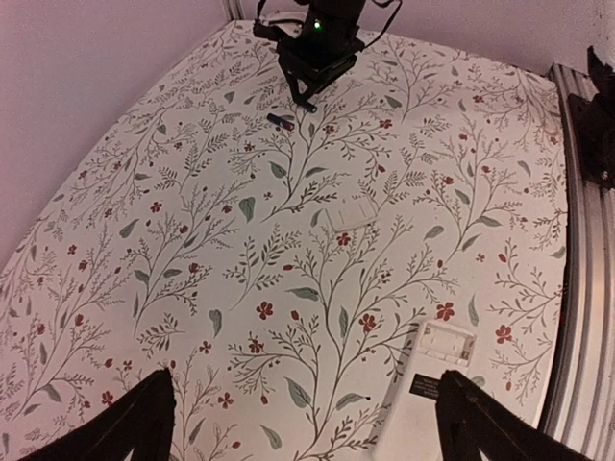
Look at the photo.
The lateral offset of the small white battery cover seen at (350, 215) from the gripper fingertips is 4.6 cm to the right.
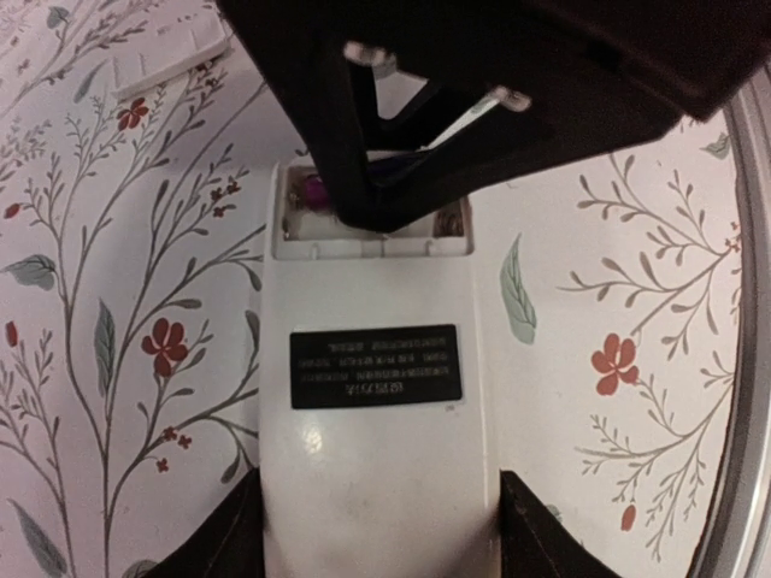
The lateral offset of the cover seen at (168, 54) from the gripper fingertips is 8.4 cm to the left.
